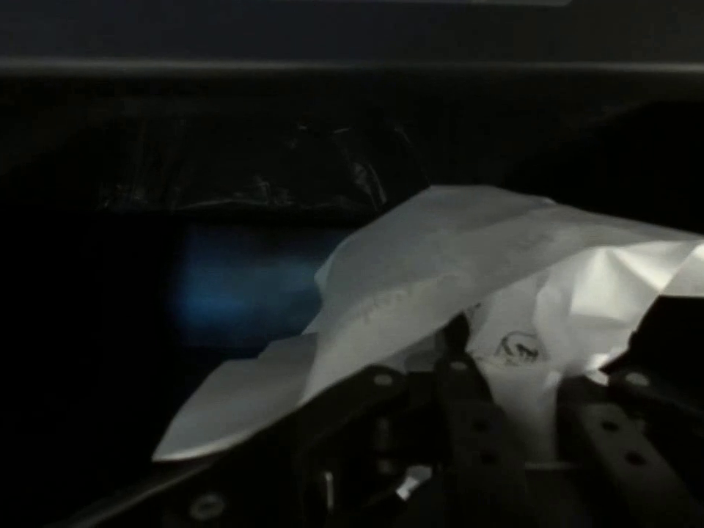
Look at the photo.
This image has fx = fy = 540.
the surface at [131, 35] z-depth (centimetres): 12
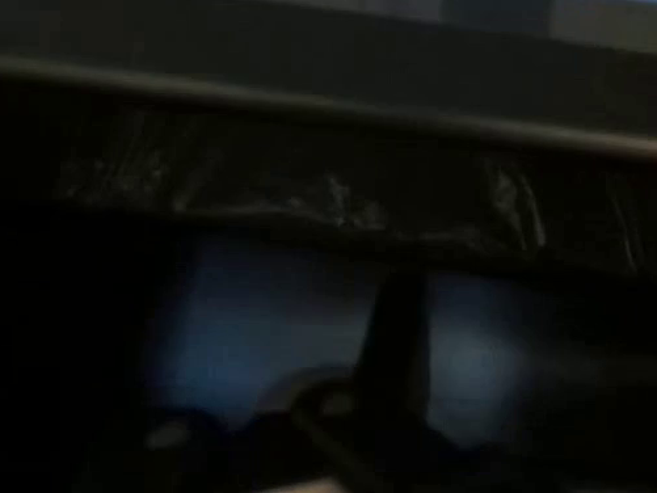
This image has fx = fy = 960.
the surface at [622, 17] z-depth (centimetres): 13
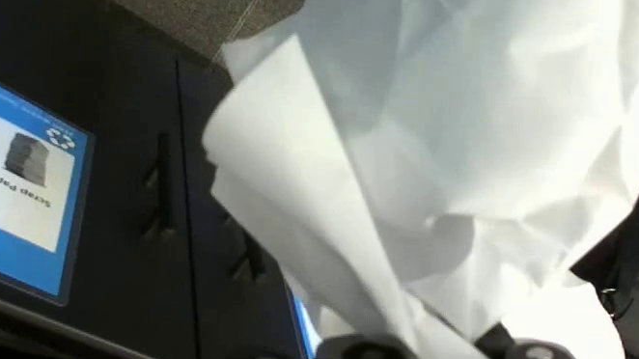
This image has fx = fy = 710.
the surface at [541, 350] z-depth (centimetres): 13
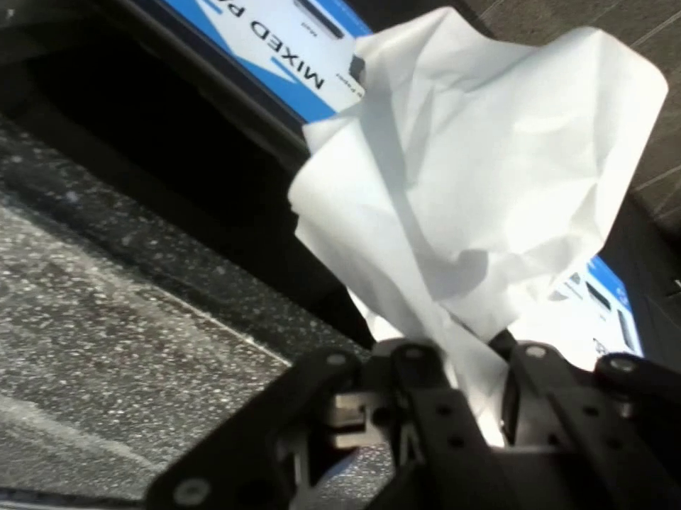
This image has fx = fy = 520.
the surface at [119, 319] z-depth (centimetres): 26
